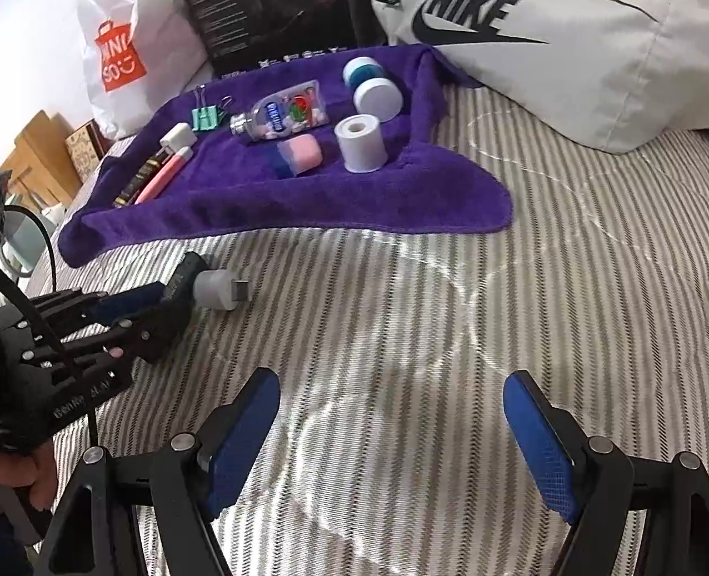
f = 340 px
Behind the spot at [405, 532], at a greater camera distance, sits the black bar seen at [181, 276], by 0.09 m.
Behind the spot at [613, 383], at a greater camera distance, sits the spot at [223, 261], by 0.10 m.
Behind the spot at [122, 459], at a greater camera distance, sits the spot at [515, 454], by 0.06 m.
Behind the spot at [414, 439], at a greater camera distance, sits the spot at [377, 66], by 0.11 m.
